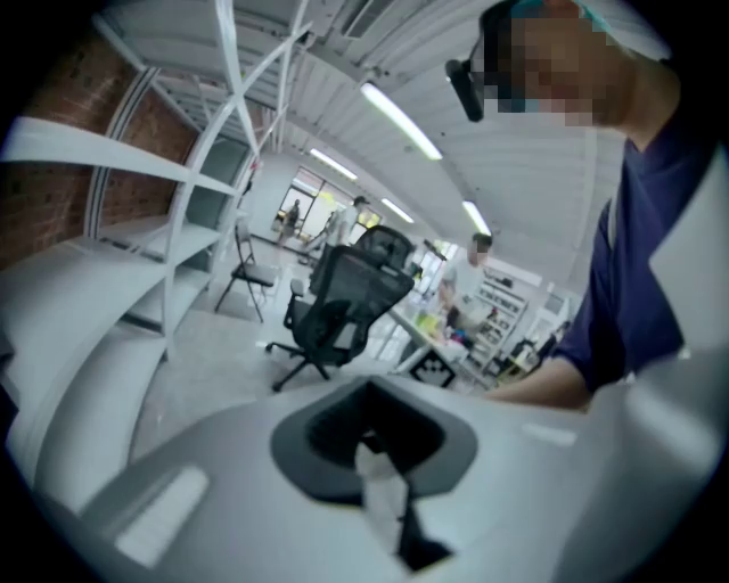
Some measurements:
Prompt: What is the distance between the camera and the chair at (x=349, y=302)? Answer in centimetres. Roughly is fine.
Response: about 89cm

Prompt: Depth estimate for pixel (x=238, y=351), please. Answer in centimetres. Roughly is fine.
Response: about 101cm

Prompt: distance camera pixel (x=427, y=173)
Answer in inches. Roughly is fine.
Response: about 101in

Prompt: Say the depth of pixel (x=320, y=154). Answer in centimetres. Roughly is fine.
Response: about 291cm

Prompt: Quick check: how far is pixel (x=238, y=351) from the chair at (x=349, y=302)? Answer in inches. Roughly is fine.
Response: about 35in

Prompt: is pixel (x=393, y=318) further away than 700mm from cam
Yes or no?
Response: yes

